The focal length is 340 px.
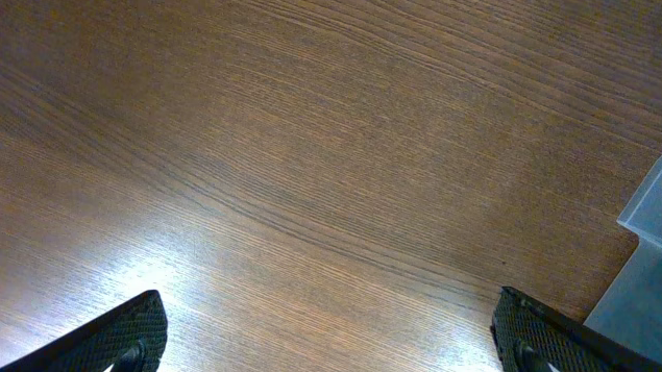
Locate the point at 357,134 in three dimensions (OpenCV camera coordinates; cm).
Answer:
(2.1, -4.0, 26.8)

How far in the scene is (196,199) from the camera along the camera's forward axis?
11.65 inches

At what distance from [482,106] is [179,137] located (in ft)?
0.802

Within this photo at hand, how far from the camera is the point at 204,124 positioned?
282 millimetres

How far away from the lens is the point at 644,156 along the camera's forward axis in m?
0.244

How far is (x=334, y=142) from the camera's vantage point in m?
0.271

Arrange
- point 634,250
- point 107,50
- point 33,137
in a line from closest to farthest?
point 634,250 → point 107,50 → point 33,137

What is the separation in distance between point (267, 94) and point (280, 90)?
1.2cm

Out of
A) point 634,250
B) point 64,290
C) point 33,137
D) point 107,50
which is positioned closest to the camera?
point 634,250

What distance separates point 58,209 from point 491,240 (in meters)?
0.388

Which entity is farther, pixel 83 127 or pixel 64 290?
pixel 64 290

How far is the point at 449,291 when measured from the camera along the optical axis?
28.2cm

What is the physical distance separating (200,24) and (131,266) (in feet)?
0.741

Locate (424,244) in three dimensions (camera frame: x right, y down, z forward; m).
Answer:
(0.077, 0.048, 0.277)

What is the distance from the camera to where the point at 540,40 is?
23.9cm

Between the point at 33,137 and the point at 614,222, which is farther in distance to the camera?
the point at 33,137

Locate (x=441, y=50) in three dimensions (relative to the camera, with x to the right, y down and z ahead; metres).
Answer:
(0.082, -0.100, 0.249)

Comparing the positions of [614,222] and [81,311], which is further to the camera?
[81,311]

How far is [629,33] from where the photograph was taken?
231mm

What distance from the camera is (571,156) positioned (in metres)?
0.250

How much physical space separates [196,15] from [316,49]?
0.100 m

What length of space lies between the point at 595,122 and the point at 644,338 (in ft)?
0.590

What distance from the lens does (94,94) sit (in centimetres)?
29.0
